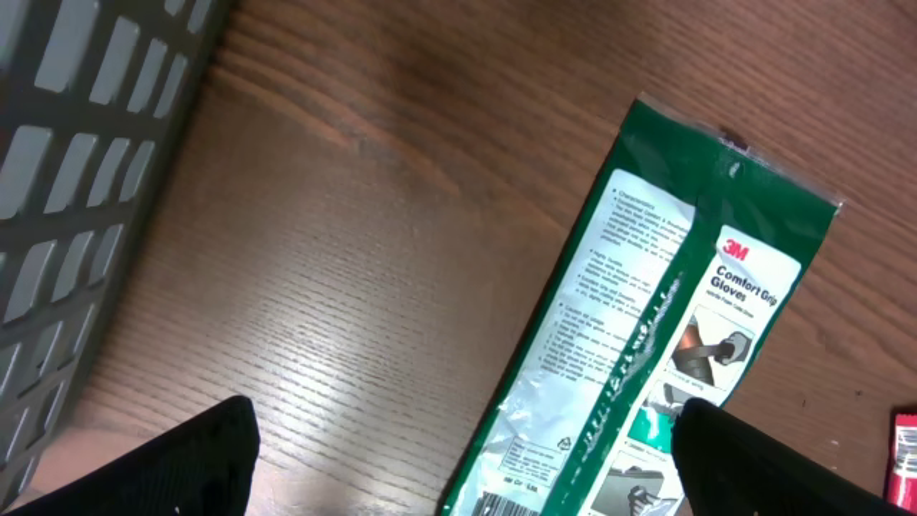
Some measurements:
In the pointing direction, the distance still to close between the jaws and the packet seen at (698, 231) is 16.9 centimeters.
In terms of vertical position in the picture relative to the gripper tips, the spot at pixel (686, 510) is further down.
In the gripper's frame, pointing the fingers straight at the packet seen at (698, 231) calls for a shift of 13.2 centimeters to the right and 2.8 centimeters down.
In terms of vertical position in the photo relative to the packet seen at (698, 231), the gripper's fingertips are further down.
